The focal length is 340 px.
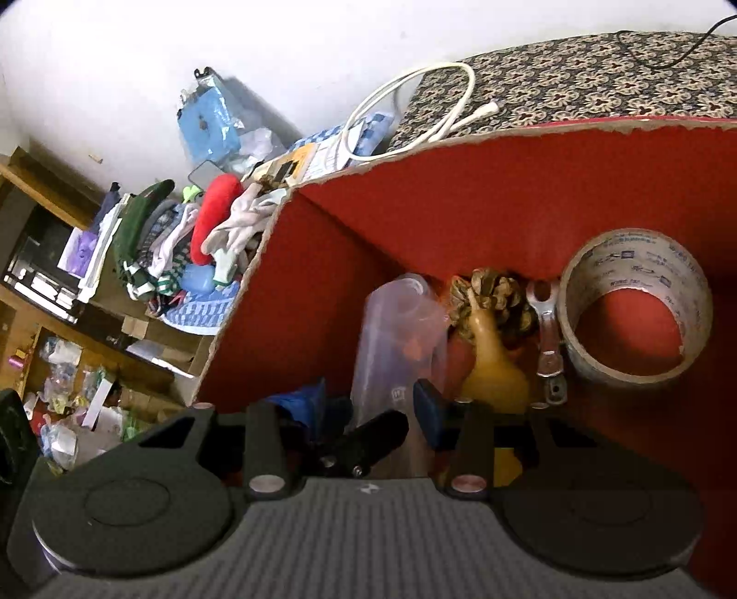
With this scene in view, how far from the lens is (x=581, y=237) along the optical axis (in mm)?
162

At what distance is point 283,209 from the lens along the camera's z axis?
20.6 cm

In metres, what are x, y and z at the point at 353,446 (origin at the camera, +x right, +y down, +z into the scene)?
(-0.006, 0.049, 0.108)

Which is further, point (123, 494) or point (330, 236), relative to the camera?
point (330, 236)

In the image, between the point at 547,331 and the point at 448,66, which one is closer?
the point at 547,331

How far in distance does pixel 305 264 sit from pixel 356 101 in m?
0.53

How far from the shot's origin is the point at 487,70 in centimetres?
38.0

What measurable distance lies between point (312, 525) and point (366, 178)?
172mm

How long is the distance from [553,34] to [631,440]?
505 millimetres

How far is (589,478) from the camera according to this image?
5.1 cm

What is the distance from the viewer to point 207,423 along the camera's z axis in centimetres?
7.4

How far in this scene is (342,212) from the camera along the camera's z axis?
0.724 ft

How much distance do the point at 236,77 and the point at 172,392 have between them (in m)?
2.29

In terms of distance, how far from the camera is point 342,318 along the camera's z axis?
0.25 metres

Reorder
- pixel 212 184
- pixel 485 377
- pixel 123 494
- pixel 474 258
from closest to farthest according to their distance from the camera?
pixel 123 494 < pixel 485 377 < pixel 474 258 < pixel 212 184

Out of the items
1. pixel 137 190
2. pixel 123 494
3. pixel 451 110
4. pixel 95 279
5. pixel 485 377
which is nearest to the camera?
pixel 123 494

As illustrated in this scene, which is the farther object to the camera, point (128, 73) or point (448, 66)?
point (128, 73)

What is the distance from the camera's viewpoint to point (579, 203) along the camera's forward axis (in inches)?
5.65

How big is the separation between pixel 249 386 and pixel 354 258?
0.12 metres

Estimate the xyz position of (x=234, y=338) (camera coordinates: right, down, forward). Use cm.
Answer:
(-7.9, 2.3, 18.7)

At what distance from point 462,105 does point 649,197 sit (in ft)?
0.93

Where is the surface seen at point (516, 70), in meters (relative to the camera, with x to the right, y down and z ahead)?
(0.188, -0.296, 0.345)

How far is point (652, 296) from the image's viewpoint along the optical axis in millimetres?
160
